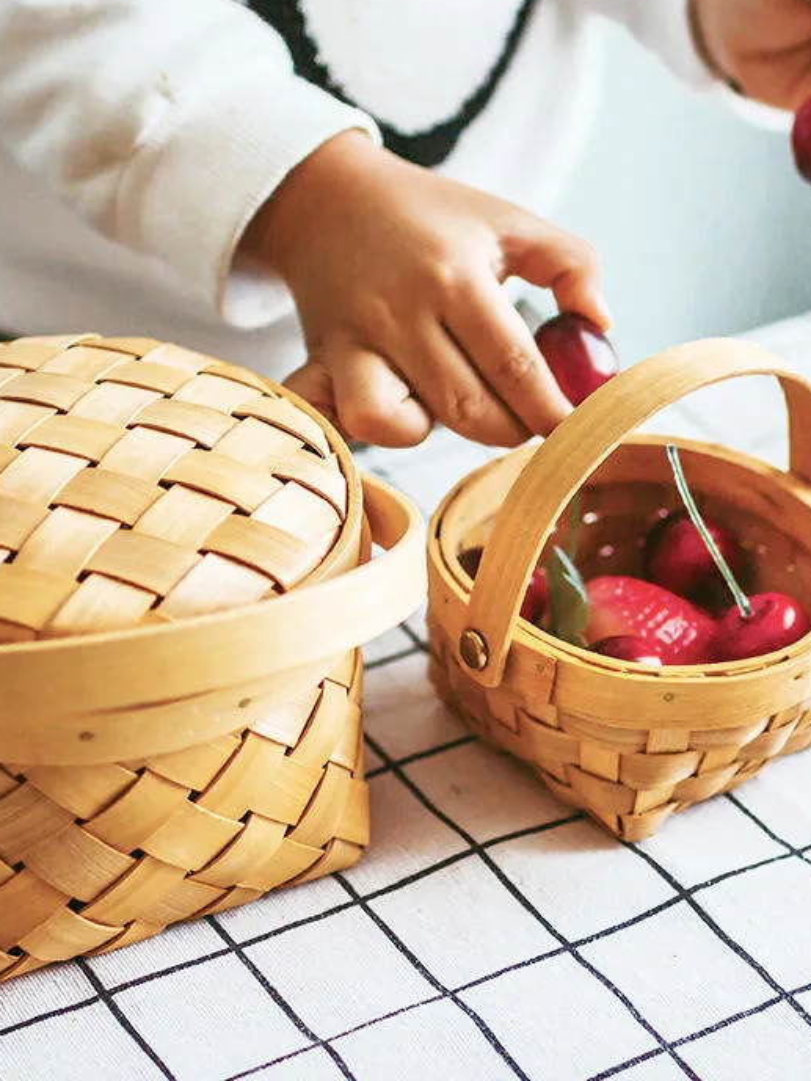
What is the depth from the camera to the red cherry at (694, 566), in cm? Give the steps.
Edges: (654, 525), (743, 569)
Real span across the view ≈ 4.0 cm
Span in the image = √((743 − 654)² + (569 − 525)²) = 99 px
Focal length ≈ 1480 px
Distance = focal length × real span ÷ span in the image = 1480 × 4.0 ÷ 99 = 59.8 cm
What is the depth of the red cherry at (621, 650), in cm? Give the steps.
Edges: (589, 646), (660, 655)
Real span across the view ≈ 2.5 cm
Span in the image = √((660 − 589)² + (655 − 646)²) = 72 px
Distance = focal length × real span ÷ span in the image = 1480 × 2.5 ÷ 72 = 51.4 cm
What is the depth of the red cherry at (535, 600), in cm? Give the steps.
Edges: (542, 568), (528, 622)
Real span across the view ≈ 2.1 cm
Span in the image = √((542 − 528)² + (622 − 568)²) = 56 px
Distance = focal length × real span ÷ span in the image = 1480 × 2.1 ÷ 56 = 55.5 cm
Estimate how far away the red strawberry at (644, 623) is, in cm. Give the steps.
Edges: (589, 603), (715, 635)
Real span across the view ≈ 4.9 cm
Span in the image = √((715 − 589)² + (635 − 603)²) = 130 px
Distance = focal length × real span ÷ span in the image = 1480 × 4.9 ÷ 130 = 55.8 cm
